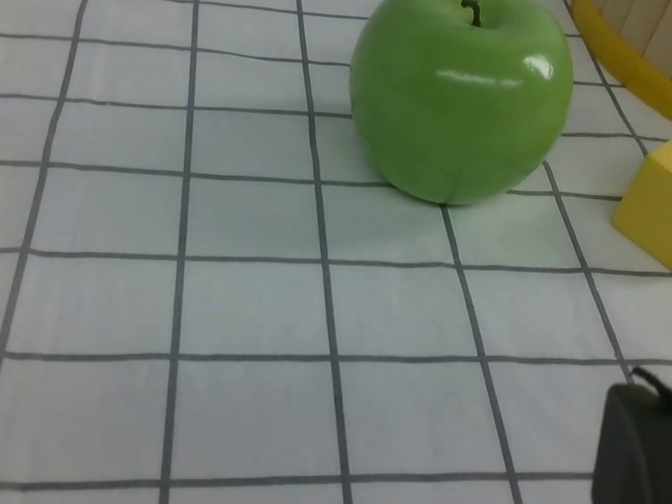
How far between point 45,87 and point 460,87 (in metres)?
0.16

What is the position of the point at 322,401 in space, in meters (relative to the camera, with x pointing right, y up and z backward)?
(-0.004, -0.044, -0.237)

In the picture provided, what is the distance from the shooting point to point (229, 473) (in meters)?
0.22

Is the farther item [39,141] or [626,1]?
[626,1]

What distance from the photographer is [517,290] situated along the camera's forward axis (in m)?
0.28

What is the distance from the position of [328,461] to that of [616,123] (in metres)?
0.22

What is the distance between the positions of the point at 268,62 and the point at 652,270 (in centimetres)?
17.6

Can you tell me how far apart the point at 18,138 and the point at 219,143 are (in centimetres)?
7.1

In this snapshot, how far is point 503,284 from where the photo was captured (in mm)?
281

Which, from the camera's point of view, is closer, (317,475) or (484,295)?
(317,475)

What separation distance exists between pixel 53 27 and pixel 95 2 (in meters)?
0.03

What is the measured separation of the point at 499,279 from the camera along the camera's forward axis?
0.927 ft

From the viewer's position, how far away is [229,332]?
249 millimetres

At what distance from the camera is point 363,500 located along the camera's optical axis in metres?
0.22

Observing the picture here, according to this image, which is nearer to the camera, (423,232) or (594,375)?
(594,375)

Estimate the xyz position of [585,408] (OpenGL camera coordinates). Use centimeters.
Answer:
(7.7, -4.8, -25.0)

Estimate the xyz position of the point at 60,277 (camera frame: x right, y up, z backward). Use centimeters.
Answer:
(-8.5, -0.8, -25.4)

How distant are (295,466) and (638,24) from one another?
0.858ft

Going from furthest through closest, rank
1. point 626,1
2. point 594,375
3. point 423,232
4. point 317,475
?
point 626,1 → point 423,232 → point 594,375 → point 317,475

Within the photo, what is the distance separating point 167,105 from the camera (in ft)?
1.04

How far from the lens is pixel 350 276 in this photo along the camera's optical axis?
272 mm

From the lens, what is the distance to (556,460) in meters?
0.24

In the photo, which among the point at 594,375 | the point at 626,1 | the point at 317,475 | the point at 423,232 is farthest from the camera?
the point at 626,1
